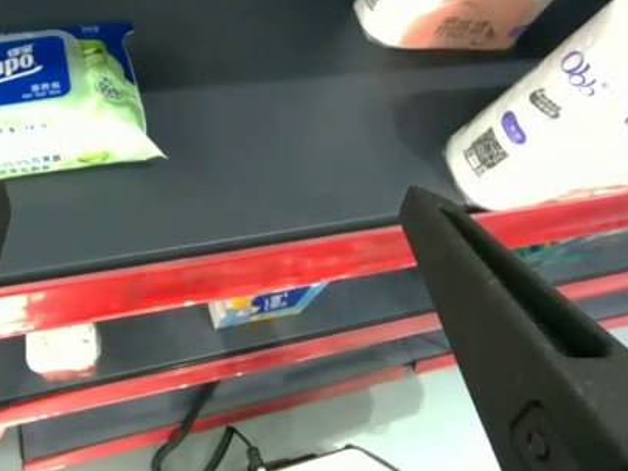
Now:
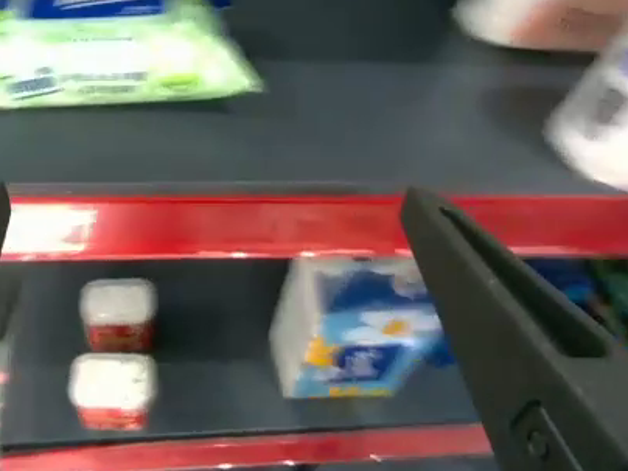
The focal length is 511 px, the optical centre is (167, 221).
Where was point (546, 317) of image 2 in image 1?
on the gripper
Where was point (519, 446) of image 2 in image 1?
on the gripper
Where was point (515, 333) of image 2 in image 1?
on the gripper
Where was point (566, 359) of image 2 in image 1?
on the gripper
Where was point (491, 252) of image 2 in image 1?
on the gripper
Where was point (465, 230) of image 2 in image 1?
on the gripper
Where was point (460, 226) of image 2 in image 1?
on the gripper
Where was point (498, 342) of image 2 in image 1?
on the gripper
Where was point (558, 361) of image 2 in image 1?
on the gripper
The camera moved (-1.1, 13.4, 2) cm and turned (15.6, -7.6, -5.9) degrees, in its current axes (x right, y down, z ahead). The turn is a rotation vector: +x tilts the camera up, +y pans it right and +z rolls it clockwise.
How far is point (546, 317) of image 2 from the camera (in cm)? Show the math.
Match in image 1: it moves with the camera, so can't triangulate
Depth by eye: about 8.4 cm
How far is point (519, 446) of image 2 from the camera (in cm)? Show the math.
Match in image 1: it moves with the camera, so can't triangulate
Depth by eye: about 8.1 cm
